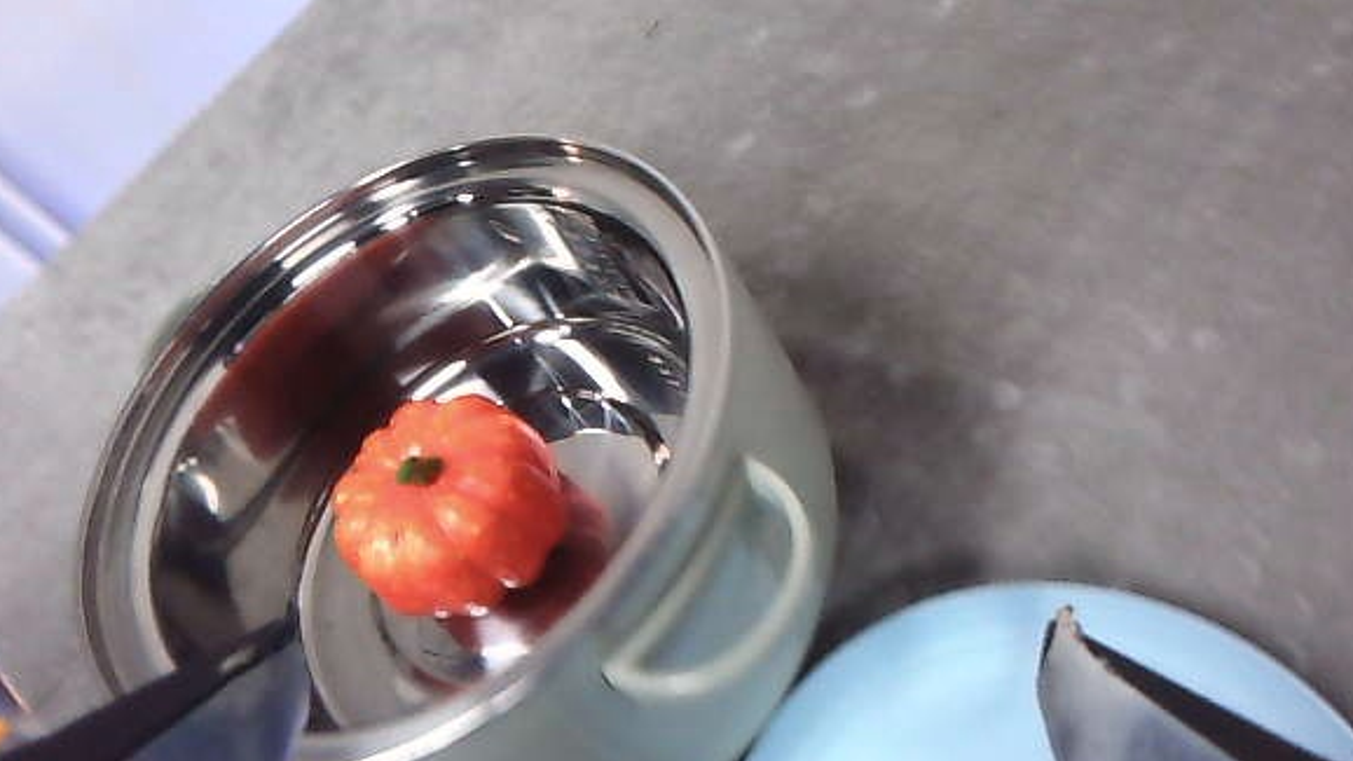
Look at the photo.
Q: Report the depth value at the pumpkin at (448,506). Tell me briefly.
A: In this image, the depth of the pumpkin at (448,506) is roughly 35.1 cm.
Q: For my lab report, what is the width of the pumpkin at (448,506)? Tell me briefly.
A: Side to side, the width of the pumpkin at (448,506) is about 7.6 cm.
